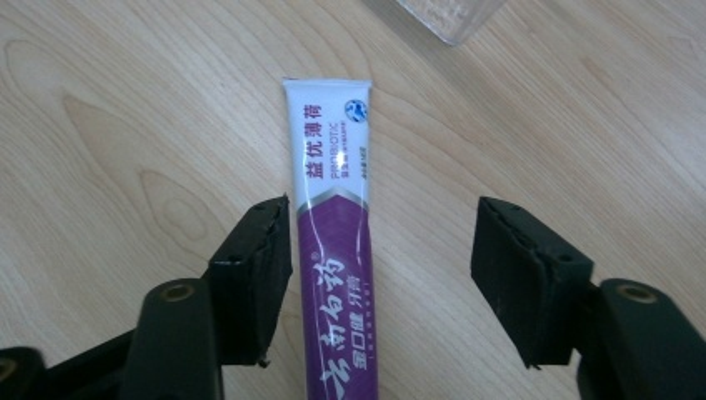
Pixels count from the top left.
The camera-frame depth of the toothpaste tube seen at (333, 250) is 15.6 centimetres.
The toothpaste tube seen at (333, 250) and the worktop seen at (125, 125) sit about 12.3 centimetres from each other.
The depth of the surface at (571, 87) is 21.0 centimetres.
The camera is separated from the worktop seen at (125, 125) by 18.0 centimetres.
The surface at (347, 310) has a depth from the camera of 15.0 centimetres.
